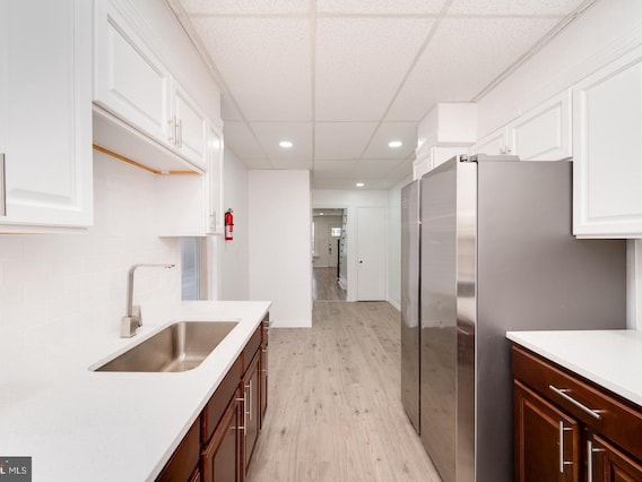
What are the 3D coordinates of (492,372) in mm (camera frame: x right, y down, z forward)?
(869, 670, 1553)

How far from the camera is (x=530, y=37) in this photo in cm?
171

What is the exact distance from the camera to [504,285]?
60.7 inches

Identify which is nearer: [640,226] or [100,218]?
[640,226]

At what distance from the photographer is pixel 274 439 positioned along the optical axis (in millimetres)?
2125

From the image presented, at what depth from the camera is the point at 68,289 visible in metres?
1.24

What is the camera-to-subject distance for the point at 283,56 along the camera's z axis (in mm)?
1830

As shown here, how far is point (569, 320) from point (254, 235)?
4.00 m

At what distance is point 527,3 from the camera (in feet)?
4.80

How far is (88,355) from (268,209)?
370 cm

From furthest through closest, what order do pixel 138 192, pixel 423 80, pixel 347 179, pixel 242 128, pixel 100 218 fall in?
pixel 347 179, pixel 242 128, pixel 423 80, pixel 138 192, pixel 100 218

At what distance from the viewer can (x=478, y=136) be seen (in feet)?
7.99

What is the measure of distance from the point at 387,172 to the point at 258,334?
3.82m

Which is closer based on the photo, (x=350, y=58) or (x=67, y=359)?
(x=67, y=359)

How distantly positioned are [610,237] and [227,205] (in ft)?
10.8

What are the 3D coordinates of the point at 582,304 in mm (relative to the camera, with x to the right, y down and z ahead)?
(1323, 323, 1555)

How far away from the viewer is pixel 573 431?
1.17 metres

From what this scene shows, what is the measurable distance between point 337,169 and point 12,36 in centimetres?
420

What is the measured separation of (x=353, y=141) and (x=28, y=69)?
9.80ft

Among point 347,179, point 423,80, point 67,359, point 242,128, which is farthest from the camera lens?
point 347,179

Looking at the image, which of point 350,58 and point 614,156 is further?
point 350,58

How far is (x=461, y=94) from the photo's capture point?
2.33m

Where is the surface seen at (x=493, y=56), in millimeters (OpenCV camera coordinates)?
(1048, -1129, 1861)
